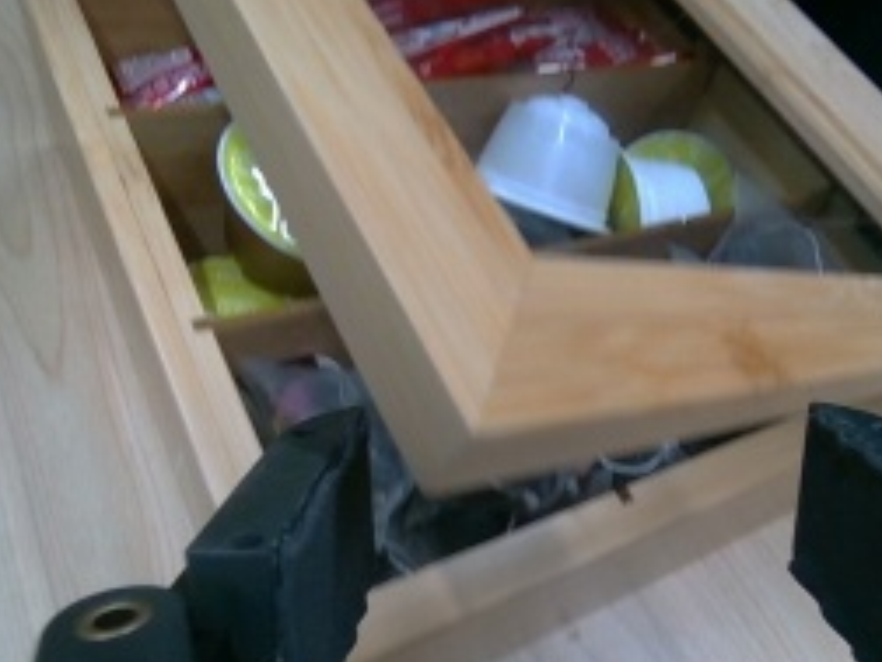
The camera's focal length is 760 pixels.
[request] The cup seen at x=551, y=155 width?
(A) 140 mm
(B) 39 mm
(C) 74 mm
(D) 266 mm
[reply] B
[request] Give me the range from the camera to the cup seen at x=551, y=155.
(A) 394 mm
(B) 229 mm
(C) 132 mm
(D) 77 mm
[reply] B
